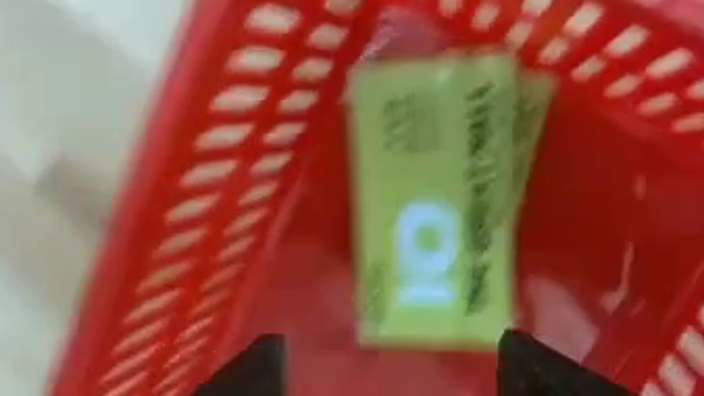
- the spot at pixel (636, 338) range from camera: 15.0 centimetres
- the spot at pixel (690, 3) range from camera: 8.9 centimetres
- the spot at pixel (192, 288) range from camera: 13.6 centimetres
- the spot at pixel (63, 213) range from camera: 17.5 centimetres
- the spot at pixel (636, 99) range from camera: 12.8 centimetres
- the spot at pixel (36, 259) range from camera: 17.9 centimetres
